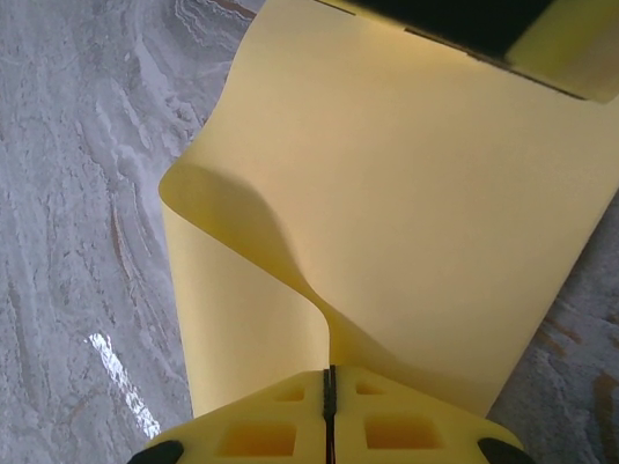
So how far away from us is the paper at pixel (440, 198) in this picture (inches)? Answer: 3.5 in
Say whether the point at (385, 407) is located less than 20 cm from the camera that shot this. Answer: yes
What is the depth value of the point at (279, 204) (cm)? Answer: 10.9 cm
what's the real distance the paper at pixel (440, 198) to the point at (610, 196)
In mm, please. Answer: 29 mm
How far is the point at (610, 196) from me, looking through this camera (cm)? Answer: 7.6 cm
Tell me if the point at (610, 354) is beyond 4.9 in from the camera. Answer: no
